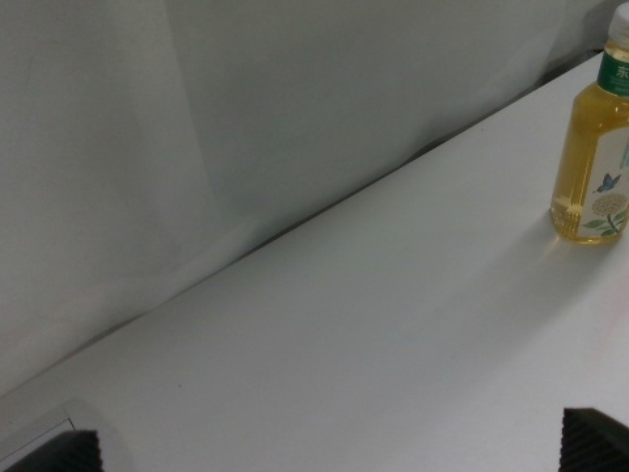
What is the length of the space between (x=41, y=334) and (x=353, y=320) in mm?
234

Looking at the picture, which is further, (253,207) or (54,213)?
(253,207)

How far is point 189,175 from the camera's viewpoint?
0.449m

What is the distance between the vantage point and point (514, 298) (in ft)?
1.490

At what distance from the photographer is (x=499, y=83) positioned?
2.143 ft

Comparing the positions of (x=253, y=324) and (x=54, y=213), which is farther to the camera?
(x=253, y=324)

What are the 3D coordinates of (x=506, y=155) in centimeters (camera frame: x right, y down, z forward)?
(18.4, -7.7, 55.7)

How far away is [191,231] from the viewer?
487 millimetres

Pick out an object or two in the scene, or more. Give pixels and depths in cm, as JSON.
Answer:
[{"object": "bottle", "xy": [608, 144], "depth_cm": 43.6}]

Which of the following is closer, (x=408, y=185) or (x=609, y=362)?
(x=609, y=362)

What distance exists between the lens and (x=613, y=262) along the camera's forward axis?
457 millimetres

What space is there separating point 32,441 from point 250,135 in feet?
0.925

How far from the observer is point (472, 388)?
41.6cm

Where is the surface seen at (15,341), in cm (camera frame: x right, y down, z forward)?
(-21.6, 7.7, 45.1)

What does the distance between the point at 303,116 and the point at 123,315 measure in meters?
0.219

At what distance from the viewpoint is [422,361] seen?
43.8 cm

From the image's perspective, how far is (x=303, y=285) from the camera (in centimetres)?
50.8

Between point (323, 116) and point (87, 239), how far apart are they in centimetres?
20.9
